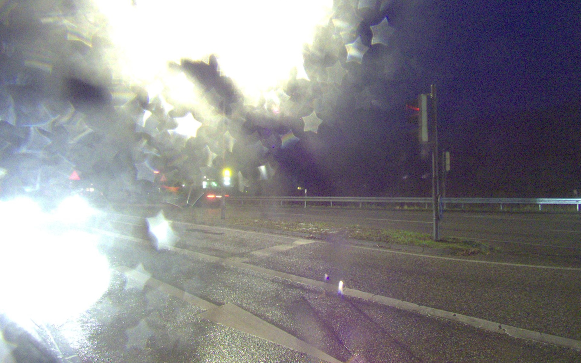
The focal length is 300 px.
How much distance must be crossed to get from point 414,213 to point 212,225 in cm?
1071

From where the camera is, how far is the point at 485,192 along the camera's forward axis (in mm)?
24193

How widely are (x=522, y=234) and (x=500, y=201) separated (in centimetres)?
1090

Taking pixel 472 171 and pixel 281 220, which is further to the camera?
pixel 472 171

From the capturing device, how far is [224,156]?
1234 cm

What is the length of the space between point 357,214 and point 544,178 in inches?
672

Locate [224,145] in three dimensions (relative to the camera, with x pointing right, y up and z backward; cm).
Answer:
(-253, 141, -1242)

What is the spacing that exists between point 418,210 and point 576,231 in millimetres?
9836

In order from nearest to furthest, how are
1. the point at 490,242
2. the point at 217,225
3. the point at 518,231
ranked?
the point at 490,242
the point at 518,231
the point at 217,225

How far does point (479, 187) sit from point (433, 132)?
68.3 feet

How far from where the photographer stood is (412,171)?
79.5 ft

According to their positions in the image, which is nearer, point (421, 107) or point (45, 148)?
point (421, 107)

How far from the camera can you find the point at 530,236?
7.84 m

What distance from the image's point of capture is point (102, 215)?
53.1ft

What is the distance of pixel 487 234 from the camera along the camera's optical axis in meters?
8.36

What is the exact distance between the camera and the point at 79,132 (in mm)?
25701

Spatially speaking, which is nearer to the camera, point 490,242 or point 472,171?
point 490,242

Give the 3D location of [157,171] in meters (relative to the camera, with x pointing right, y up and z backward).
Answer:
(-13.62, 0.87, -32.00)

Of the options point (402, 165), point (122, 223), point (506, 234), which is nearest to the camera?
point (506, 234)

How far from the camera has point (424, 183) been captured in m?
25.7

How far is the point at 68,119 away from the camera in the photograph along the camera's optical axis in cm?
2528

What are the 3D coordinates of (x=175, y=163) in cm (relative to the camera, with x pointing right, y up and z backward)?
(-1196, 175, -3260)

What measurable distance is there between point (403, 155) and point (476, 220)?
11.7m
